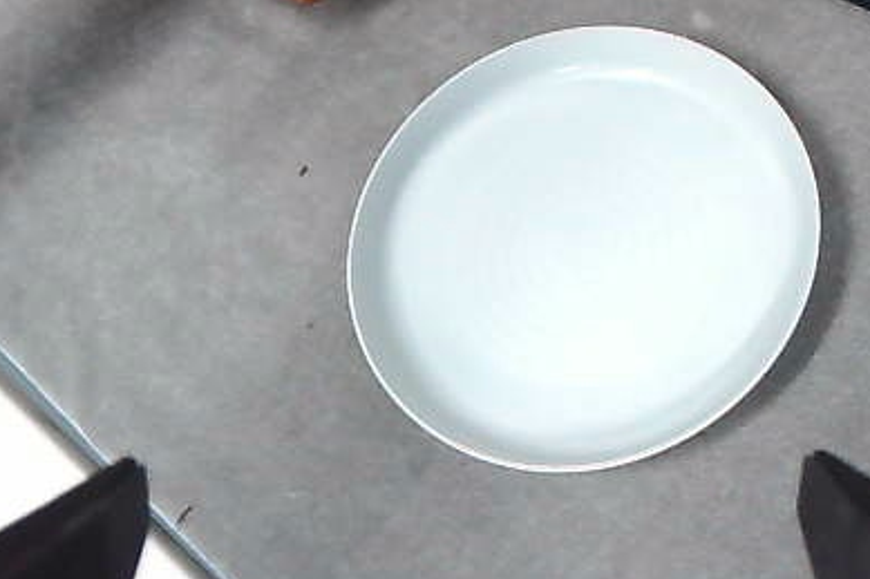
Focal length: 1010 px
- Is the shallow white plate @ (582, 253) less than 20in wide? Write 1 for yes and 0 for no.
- 1
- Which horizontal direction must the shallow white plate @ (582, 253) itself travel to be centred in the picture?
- Left.
